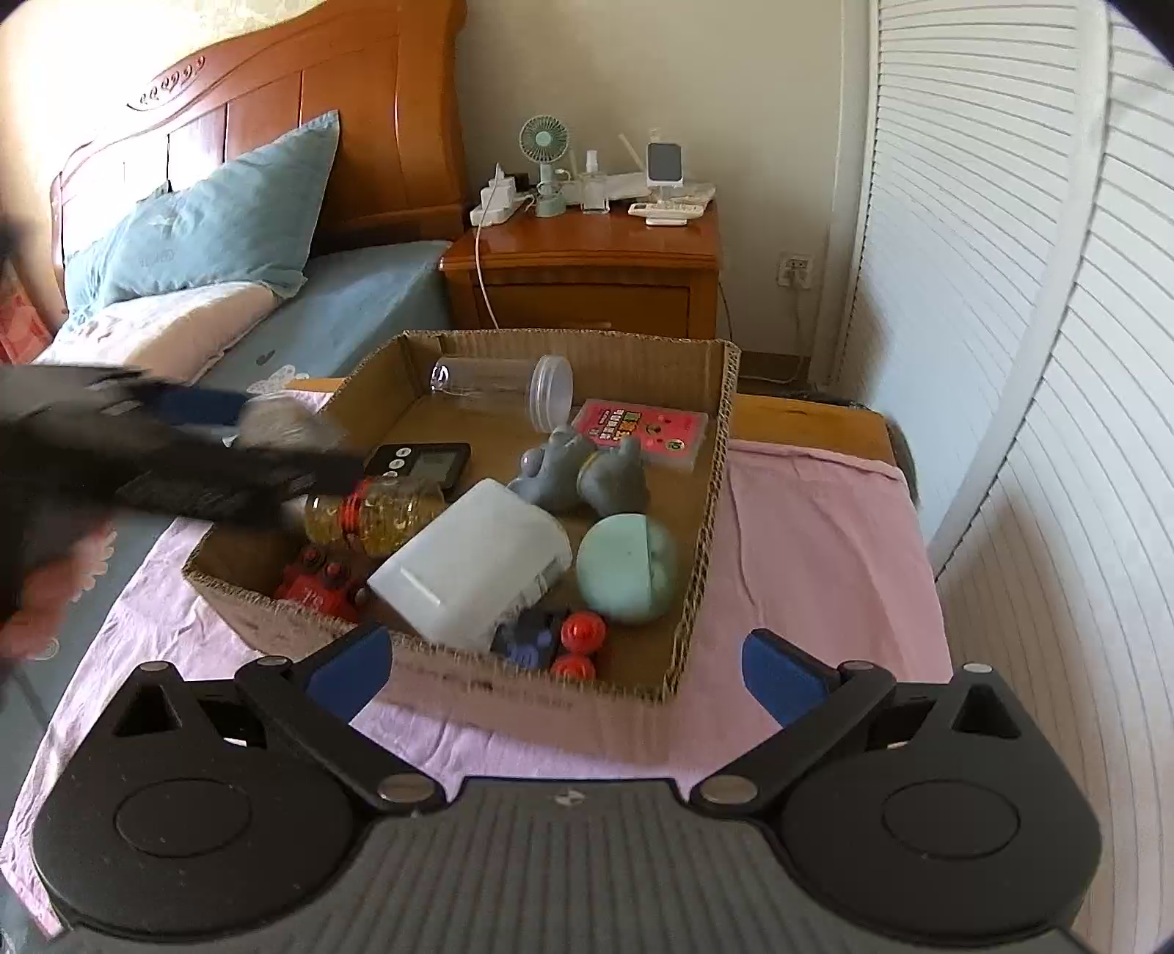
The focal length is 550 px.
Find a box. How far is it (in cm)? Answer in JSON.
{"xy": [514, 694], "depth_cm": 19.4}
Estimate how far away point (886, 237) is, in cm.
83.0
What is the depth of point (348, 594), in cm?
26.5
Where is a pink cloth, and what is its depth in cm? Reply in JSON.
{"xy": [808, 544], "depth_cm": 30.3}
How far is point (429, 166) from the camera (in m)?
0.912
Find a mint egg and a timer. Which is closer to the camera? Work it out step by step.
Mint egg: at (626, 578), depth ≈ 25.1 cm
Timer: at (419, 464), depth ≈ 35.1 cm
Depths: 25.1 < 35.1
Closer to the camera: mint egg
